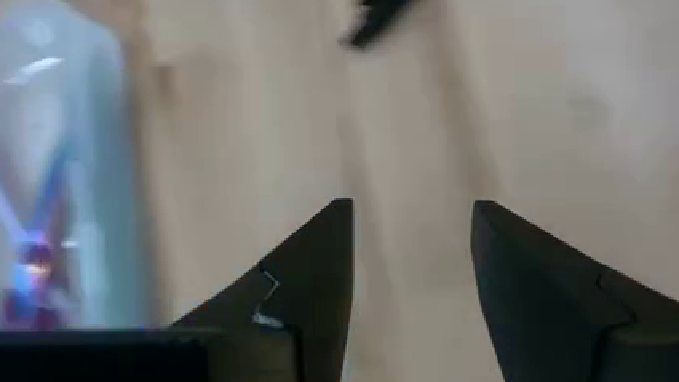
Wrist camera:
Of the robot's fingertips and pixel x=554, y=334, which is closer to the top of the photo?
The robot's fingertips.
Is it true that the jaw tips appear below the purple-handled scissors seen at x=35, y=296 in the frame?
No.
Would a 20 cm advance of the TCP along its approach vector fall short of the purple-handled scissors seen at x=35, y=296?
No.
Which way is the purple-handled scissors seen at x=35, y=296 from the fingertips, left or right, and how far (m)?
Left: 0.153 m.
